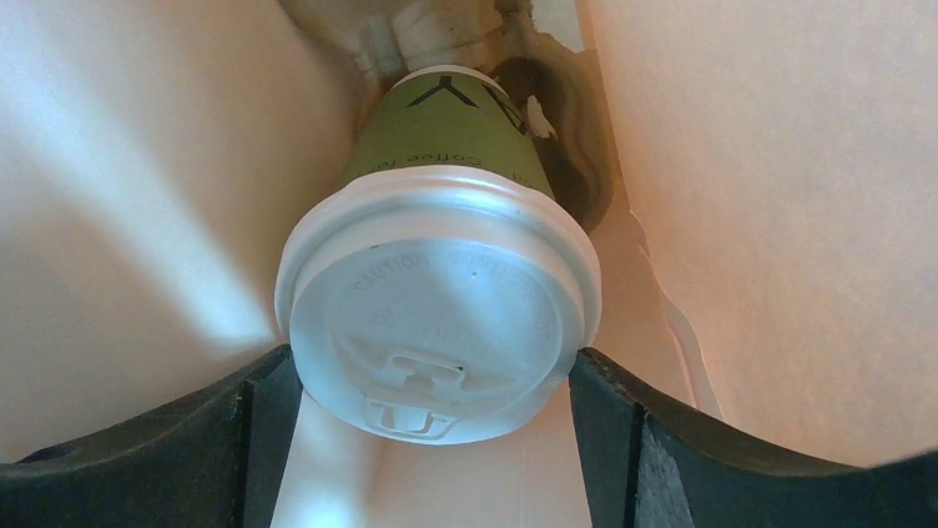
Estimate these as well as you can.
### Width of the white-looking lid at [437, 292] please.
Around 0.077m

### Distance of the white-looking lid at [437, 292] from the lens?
Around 0.121m

